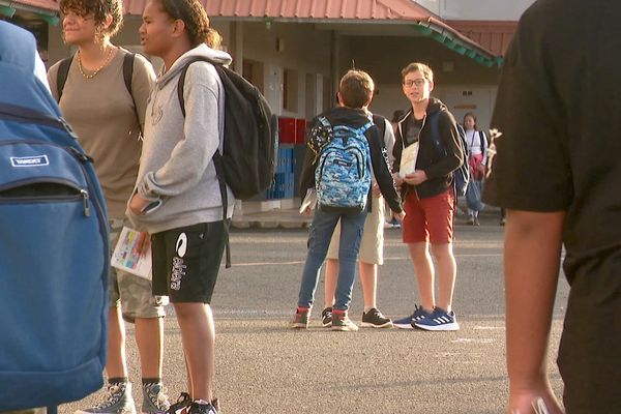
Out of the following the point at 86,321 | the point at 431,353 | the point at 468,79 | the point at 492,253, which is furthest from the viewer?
the point at 468,79

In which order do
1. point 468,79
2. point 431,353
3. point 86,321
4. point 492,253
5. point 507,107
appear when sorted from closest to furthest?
1. point 507,107
2. point 86,321
3. point 431,353
4. point 492,253
5. point 468,79

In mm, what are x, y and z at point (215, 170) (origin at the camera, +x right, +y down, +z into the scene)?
(-392, -152, 9172)

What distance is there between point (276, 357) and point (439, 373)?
114cm

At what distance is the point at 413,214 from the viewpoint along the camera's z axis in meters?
14.9

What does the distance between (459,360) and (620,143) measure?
28.9 feet

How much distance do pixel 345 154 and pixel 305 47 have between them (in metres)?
26.1

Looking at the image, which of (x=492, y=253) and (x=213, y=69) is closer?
(x=213, y=69)

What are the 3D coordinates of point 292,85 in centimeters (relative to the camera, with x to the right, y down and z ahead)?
(-33, -219, 4002)

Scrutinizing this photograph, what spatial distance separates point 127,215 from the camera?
30.4 ft

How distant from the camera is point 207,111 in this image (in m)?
8.98

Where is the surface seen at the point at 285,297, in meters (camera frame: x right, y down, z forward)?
(-0.20, 0.71, 17.48)

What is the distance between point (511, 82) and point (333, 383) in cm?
744

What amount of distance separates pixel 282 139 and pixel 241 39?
12.8 feet

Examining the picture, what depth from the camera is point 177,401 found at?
10.1 meters

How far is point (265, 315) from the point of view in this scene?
15.8 metres

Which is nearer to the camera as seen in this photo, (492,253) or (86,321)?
(86,321)

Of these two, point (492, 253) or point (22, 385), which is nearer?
point (22, 385)

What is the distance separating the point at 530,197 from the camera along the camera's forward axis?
4154 mm

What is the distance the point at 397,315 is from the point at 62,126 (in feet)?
36.2

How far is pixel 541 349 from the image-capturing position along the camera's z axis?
4201 mm

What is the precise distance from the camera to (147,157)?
9.22 m

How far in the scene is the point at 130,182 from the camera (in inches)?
385
